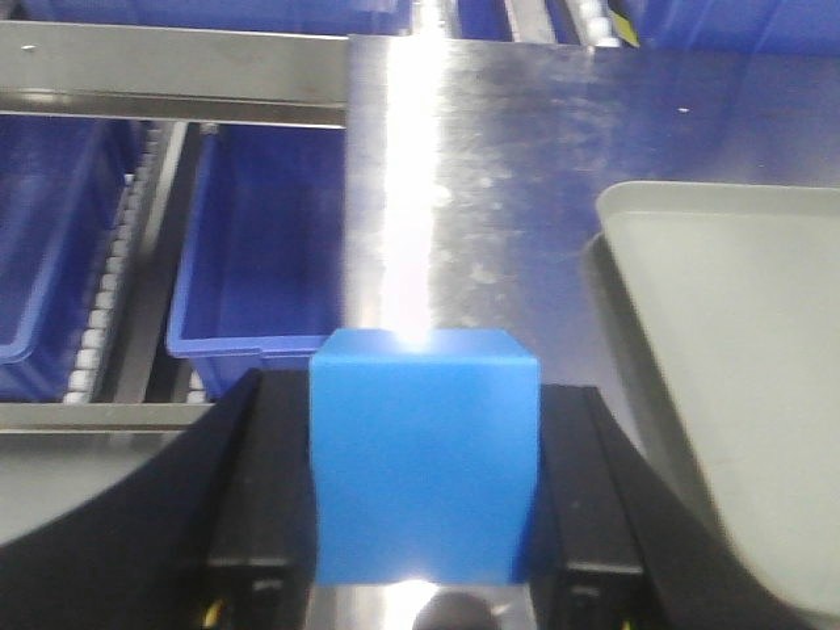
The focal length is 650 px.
Q1. Hey, how wide's the blue block at (427, 445)?
A1. 1.3 inches

Q2. How far is the blue bin at (255, 302) from the blue block at (427, 445)?
A2. 35.8 inches

Q3. Which sits further from the lens, the blue block at (427, 445) or the blue bin at (255, 302)?
A3. The blue bin

